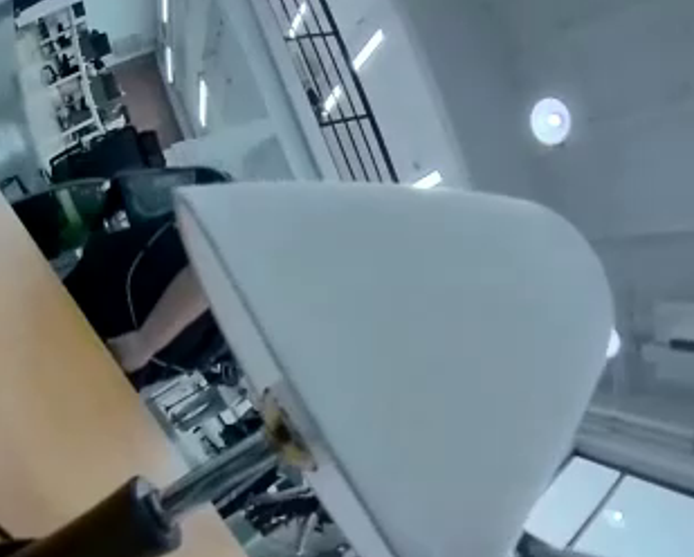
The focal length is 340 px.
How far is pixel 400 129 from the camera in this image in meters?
5.922

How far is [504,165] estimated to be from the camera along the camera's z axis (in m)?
4.670

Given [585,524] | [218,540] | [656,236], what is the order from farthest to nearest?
[656,236] > [585,524] > [218,540]

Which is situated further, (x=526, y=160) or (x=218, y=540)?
(x=526, y=160)

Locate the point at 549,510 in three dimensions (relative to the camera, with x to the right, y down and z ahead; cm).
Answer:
(245.0, 274.8, 294.8)

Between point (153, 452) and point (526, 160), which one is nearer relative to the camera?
point (153, 452)

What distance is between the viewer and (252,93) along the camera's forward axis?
11.312 ft

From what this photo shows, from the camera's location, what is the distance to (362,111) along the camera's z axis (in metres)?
4.399

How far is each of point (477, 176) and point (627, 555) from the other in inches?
212.36

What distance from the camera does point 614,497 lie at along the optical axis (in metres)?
2.593

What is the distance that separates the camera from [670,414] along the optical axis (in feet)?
8.871

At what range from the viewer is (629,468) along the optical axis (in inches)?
109.53

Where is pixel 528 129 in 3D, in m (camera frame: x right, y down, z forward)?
(2.293, -2.151, 4.226)

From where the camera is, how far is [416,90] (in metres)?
5.360

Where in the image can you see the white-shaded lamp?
(412, 338)

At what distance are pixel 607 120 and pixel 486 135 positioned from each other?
1.656m

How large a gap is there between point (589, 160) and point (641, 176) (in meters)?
0.693

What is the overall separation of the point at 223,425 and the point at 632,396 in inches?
236.91
